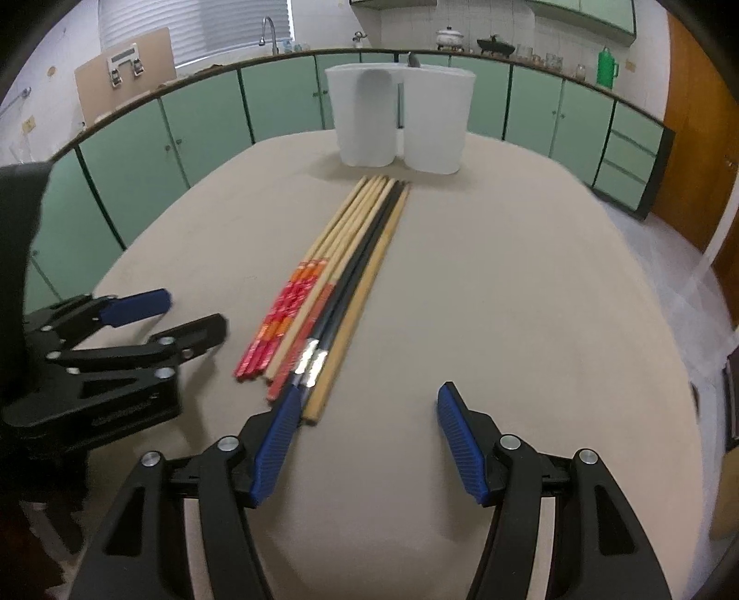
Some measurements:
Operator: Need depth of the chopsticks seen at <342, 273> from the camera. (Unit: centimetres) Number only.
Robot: 16.6
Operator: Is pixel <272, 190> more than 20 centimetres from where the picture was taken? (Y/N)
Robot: Y
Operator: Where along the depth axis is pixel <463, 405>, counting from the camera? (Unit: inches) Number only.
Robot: 3.8
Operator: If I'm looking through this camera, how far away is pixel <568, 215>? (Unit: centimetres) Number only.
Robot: 22.1
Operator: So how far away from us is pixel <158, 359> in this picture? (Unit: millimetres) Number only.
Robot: 90
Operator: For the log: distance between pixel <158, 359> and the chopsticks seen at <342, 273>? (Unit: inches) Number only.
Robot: 4.4
